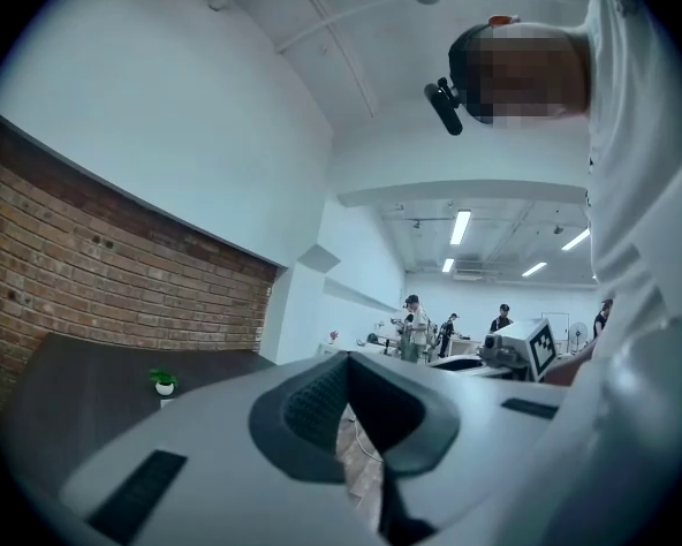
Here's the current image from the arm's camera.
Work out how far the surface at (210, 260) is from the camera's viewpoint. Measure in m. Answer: 0.887
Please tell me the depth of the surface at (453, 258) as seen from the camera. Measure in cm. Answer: 404.8
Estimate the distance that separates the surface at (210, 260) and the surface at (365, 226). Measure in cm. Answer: 213.6
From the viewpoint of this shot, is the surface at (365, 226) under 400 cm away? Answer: yep
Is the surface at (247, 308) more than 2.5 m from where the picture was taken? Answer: nope
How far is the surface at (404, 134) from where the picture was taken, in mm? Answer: 1270
